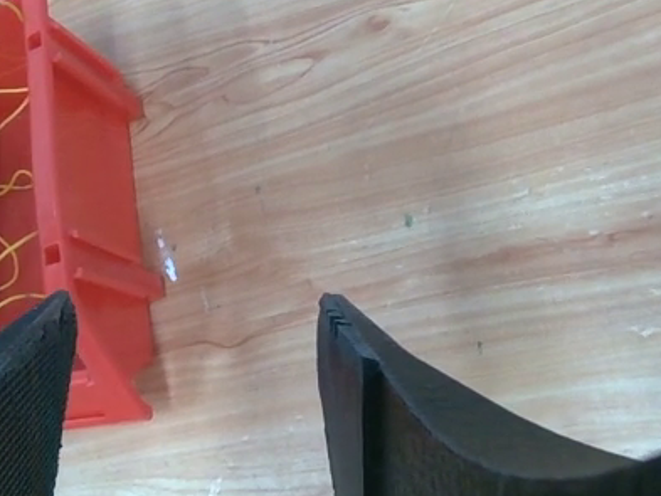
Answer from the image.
Q: So how far away from us is the spot at pixel [175, 126] in this picture?
(A) 7 inches
(B) 13 inches
A: B
Q: Give the depth of the spot at pixel [175, 5] relative to the camera.
(A) 20 inches
(B) 9 inches
(C) 14 inches
A: C
Q: From this vantage point, how far off is the spot at pixel [103, 449]?
(A) 19 inches
(B) 30 inches
(C) 12 inches
A: C
Q: Give me the range from the camera to the spot at pixel [453, 244].
(A) 41 inches
(B) 11 inches
(C) 6 inches
(D) 21 inches
A: B
